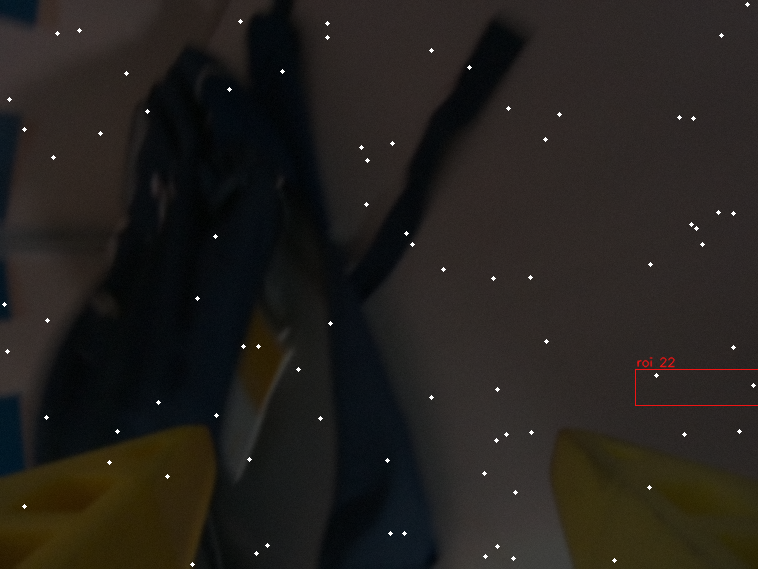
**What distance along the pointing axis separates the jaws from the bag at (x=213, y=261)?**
197 millimetres

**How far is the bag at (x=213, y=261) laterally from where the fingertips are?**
105 millimetres to the left

